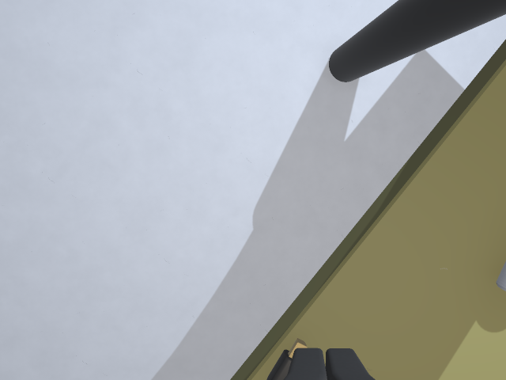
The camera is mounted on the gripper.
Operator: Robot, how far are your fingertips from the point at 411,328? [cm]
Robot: 19.5 centimetres
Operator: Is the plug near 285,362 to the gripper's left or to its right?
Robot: left
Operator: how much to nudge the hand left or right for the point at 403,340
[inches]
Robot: right 2.8 inches
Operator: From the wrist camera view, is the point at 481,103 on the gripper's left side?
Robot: no
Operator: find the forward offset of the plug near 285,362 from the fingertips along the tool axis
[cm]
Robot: 14.8 centimetres
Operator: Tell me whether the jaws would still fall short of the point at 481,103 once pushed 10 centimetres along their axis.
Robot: yes
